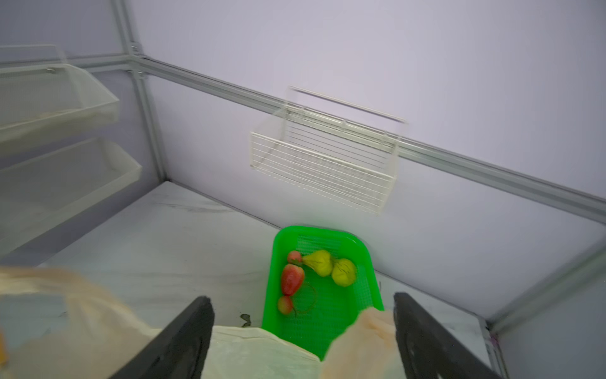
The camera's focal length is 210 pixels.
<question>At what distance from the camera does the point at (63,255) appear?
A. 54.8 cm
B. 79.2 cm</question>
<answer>A</answer>
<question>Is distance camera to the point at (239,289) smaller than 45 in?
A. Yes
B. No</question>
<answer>A</answer>
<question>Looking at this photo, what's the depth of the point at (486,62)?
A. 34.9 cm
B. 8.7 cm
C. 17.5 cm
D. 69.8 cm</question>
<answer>A</answer>
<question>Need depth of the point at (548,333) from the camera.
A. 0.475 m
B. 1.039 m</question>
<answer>A</answer>
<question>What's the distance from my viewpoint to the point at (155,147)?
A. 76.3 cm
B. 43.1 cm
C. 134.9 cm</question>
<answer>A</answer>
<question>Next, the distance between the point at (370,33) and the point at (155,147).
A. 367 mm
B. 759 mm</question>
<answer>B</answer>
